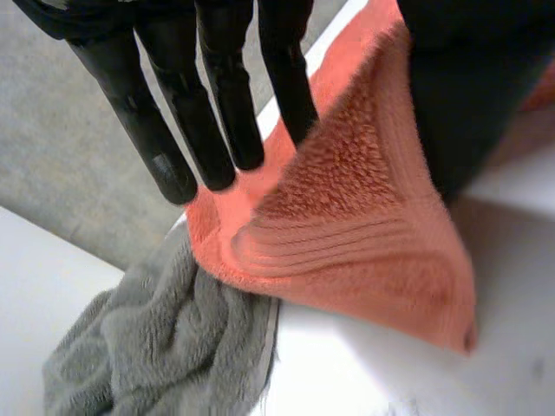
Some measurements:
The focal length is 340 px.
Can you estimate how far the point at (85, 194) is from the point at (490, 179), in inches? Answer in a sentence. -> They're about 24.8 inches apart.
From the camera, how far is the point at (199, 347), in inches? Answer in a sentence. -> The point at (199, 347) sits about 7.7 inches away.
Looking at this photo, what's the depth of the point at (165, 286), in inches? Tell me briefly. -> Approximately 8.9 inches.
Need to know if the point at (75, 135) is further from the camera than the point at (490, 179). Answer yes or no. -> Yes
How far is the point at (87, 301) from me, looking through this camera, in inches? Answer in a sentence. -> The point at (87, 301) sits about 19.7 inches away.
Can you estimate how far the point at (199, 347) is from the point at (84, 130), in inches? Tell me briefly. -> About 20.4 inches, straight-line.
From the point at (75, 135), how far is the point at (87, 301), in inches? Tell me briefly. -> About 10.9 inches.
